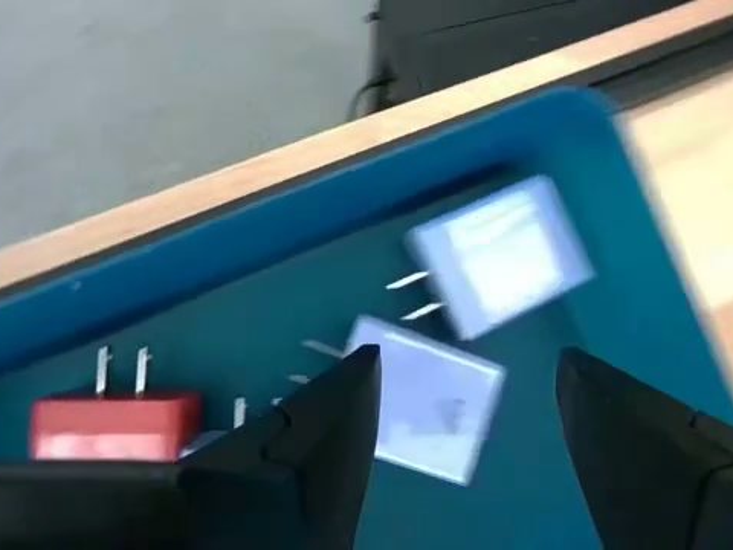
To line up with the tray seen at <312, 207>, the gripper must shift left.
The approach depth from the fingertips to the tray seen at <312, 207> is about 5.5 cm.
